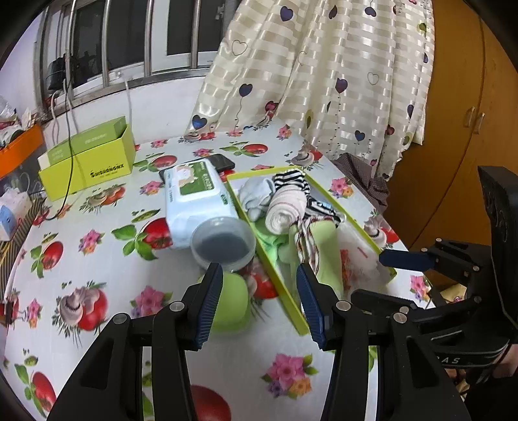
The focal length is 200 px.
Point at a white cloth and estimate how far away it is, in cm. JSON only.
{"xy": [287, 208], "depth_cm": 23.0}
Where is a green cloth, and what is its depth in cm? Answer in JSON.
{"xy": [270, 242], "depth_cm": 26.1}
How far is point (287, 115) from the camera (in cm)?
61.4
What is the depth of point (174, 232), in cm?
23.2
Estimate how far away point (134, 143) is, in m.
0.514
